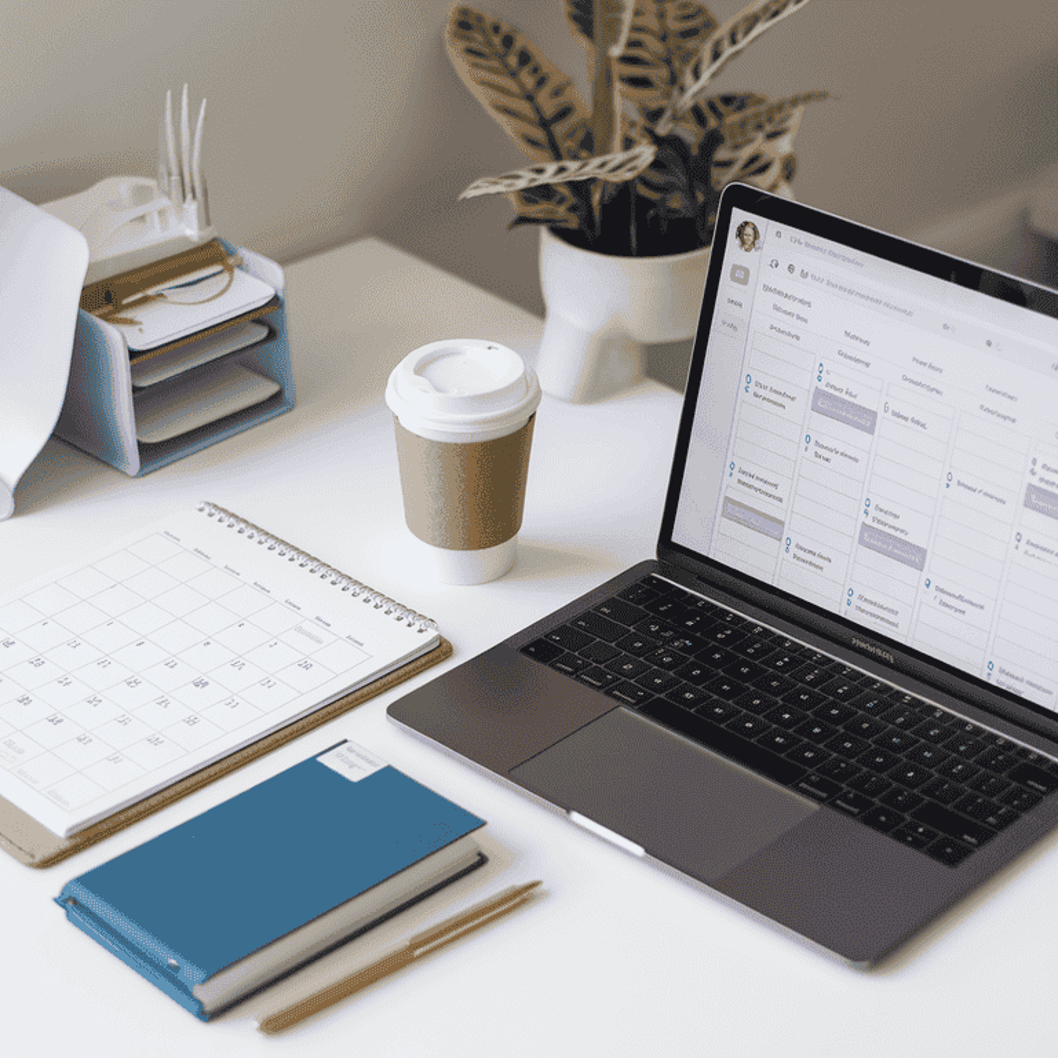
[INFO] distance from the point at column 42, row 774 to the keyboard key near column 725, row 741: 38 centimetres
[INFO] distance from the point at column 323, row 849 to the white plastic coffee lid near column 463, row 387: 31 centimetres
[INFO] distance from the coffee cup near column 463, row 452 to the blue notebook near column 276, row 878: 31 centimetres
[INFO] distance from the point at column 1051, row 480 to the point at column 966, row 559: 7 centimetres
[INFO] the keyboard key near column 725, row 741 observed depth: 129 centimetres
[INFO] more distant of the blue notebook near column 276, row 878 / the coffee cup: The coffee cup
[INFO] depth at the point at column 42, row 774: 126 centimetres
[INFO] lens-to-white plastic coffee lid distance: 138 centimetres
